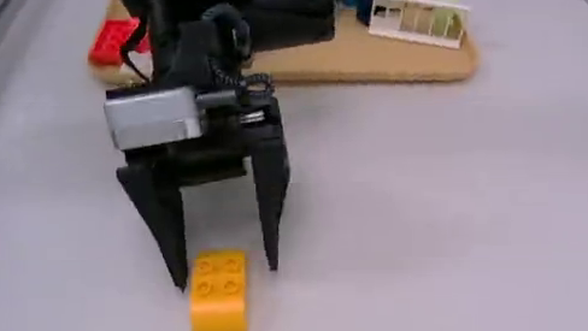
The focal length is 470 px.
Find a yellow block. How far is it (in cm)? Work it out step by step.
Pixel: (218, 282)
Endpoints: (189, 296), (244, 295)
Size in pixels = √((244 - 189)² + (296 - 295)²) = 55 px
Actual size ≈ 3.3 cm
Distance = focal length · actual size / size in pixels = 470 · 3.3 / 55 = 28.2 cm
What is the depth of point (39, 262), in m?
0.314
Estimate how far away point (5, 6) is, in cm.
49.6
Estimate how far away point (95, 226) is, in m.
0.335
